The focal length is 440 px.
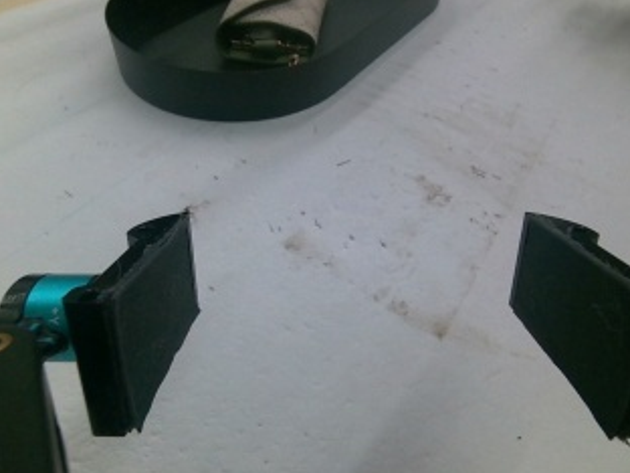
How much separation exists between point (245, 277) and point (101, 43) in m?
0.216

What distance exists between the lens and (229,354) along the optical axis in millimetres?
157

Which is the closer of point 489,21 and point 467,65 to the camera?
point 467,65

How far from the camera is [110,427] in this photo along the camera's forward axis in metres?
0.074

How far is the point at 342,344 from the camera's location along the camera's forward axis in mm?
162

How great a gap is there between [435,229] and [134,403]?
0.156m

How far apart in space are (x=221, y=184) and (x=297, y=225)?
0.044m

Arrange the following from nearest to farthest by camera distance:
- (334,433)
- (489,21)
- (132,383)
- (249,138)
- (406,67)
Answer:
(132,383)
(334,433)
(249,138)
(406,67)
(489,21)

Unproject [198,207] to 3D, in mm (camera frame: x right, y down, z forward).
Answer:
(-53, -13, 201)

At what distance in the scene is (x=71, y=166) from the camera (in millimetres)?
213

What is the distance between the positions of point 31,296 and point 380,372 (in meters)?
0.114

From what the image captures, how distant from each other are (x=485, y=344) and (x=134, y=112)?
0.213 meters

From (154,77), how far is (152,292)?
0.184 meters

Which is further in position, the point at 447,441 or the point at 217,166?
the point at 217,166

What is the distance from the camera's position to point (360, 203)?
0.209 metres

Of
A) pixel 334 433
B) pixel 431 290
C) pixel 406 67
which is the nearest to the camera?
pixel 334 433

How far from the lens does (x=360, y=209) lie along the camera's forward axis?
0.206 m

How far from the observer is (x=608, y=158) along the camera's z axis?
241mm

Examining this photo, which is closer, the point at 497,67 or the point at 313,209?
the point at 313,209

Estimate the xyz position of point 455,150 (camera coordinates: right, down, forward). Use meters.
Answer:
(0.076, -0.047, 0.238)

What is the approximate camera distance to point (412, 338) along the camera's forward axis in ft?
0.543

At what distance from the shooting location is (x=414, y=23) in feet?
1.063

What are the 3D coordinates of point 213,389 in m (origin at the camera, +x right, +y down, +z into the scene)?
(-0.035, 0.052, 0.149)
